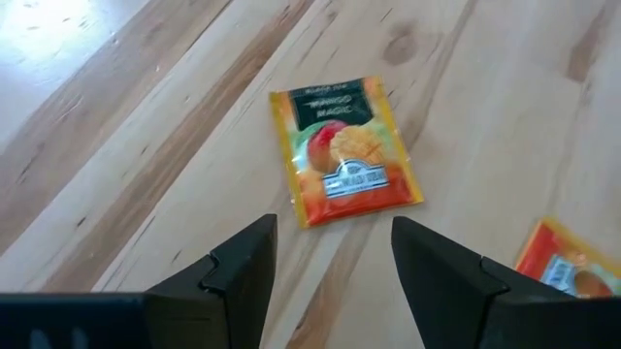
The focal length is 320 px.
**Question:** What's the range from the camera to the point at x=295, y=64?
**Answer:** Approximately 18.6 centimeters.

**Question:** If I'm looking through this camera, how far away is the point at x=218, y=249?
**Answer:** Approximately 7.6 centimeters.

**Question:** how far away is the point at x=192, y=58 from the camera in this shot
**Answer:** Approximately 18.2 centimeters.

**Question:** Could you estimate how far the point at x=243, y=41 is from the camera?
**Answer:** Approximately 18.9 centimeters.

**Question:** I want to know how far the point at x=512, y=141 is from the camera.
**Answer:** Approximately 17.8 centimeters.

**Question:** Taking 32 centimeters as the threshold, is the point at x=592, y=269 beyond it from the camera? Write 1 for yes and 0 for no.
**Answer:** 0

